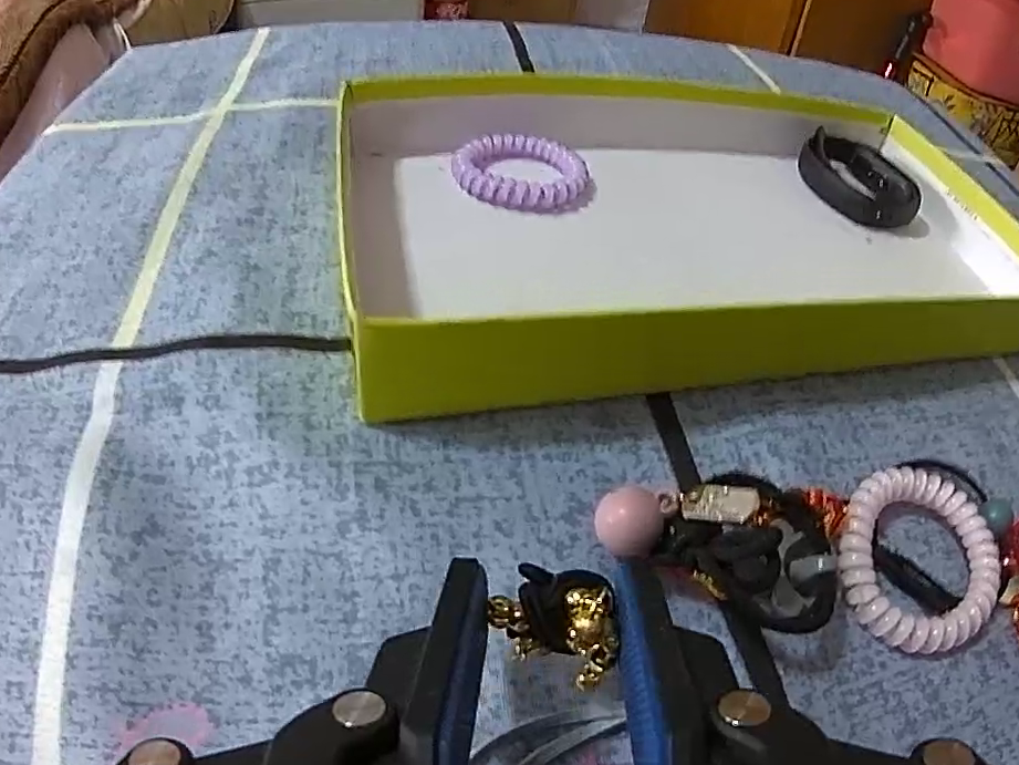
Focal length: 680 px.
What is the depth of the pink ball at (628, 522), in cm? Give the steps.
Physical span: about 1.5 cm
Opposite edges: (595, 517), (662, 527)
Span in pixels = sqrt((662 - 595)^2 + (527 - 517)^2) = 68 px
Distance from the camera = focal length * physical span / span in pixels = 680 * 1.5 / 68 = 15.0 cm
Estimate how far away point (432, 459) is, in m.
0.166
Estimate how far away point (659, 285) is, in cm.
22.2
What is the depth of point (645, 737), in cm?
7.7
